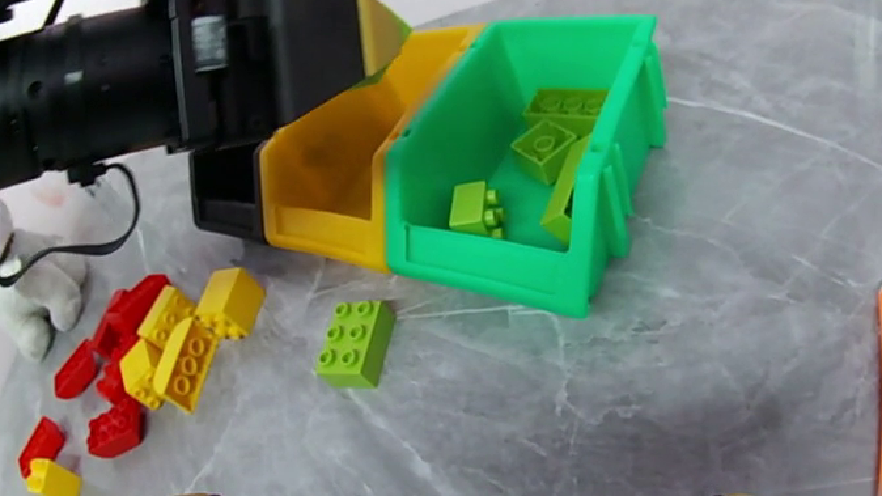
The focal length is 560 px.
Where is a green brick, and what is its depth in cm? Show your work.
Pixel: (353, 352)
Edges: (343, 388), (367, 301)
Size in the image = √((367 − 343)² + (388 − 301)²) = 90 px
Actual size ≈ 5.2 cm
Distance from the camera = focal length × actual size ÷ size in the image = 560 × 5.2 ÷ 90 = 32.4 cm
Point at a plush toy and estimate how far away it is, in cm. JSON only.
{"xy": [41, 302], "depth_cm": 49.1}
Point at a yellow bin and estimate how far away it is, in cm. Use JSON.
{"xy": [321, 162], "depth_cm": 40.0}
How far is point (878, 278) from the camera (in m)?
0.218
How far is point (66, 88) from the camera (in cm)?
13.6
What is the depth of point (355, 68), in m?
0.181
